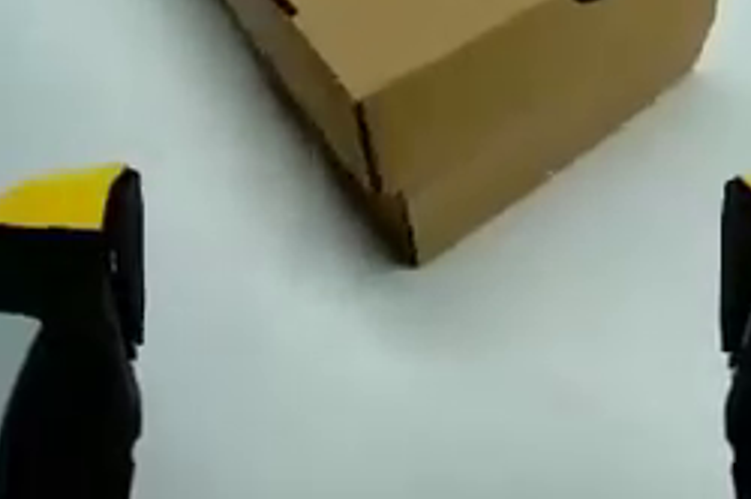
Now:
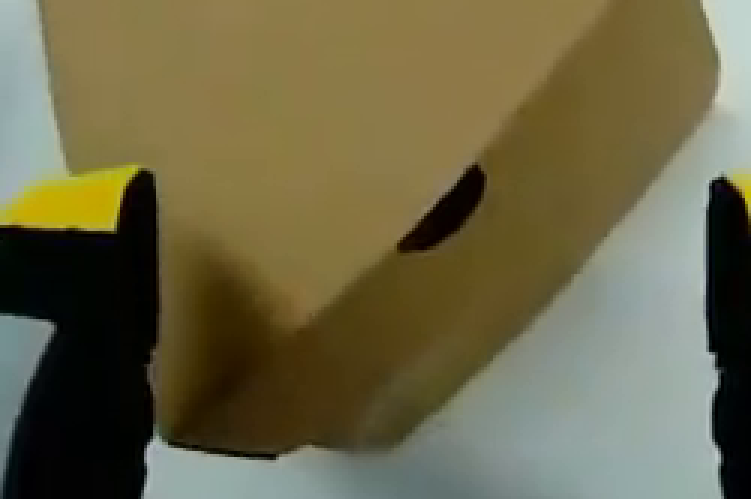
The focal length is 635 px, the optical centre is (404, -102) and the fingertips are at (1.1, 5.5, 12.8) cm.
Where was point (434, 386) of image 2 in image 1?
[446, 221]
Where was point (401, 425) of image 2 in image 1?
[431, 243]
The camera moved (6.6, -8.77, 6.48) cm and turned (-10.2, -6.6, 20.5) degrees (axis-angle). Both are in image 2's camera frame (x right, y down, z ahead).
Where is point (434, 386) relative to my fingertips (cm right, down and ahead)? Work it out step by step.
Match in image 1: (446, 221)
Lens distortion: too large to triangulate
Estimated depth ≈ 13.8 cm
Right of the camera ≈ 0.8 cm
Down from the camera ≈ 13.6 cm
Offset = (right, down, depth) - fingertips = (0.8, 13.6, 13.8) - (1.1, 5.5, 12.8) = (-0.3, 8.1, 1.0) cm
Between the fingers? no
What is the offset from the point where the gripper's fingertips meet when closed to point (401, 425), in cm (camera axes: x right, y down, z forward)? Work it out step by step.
Match in image 1: (431, 243)
Lens distortion: too large to triangulate
Estimated depth ≈ 13.8 cm
Right of the camera ≈ -0.1 cm
Down from the camera ≈ 15.5 cm
Offset = (right, down, depth) - fingertips = (-0.1, 15.5, 13.8) - (1.1, 5.5, 12.8) = (-1.2, 10.0, 1.0) cm
Between the fingers? no
